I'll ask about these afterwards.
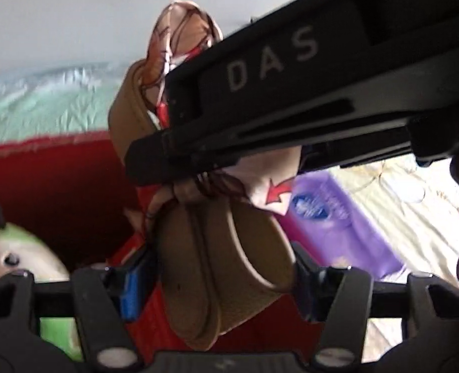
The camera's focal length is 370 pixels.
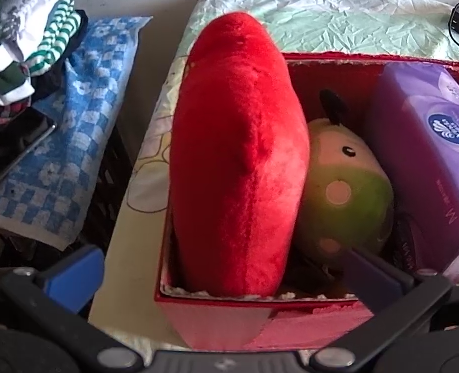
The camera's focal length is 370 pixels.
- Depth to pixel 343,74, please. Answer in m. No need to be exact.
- 0.26 meters.
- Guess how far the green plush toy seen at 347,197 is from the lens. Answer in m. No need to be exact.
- 0.19 meters.
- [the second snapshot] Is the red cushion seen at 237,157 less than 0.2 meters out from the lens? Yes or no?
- Yes.
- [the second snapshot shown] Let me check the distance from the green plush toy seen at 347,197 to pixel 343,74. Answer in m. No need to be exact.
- 0.11 meters.
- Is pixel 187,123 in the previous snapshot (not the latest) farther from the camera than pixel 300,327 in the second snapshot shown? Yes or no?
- No.
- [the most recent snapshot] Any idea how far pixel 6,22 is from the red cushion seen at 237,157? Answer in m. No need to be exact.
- 0.39 meters.
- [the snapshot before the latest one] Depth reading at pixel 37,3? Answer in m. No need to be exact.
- 0.45 meters.
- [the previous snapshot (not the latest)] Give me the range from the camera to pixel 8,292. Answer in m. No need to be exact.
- 0.08 meters.
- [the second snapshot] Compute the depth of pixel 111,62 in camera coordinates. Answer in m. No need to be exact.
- 0.48 meters.
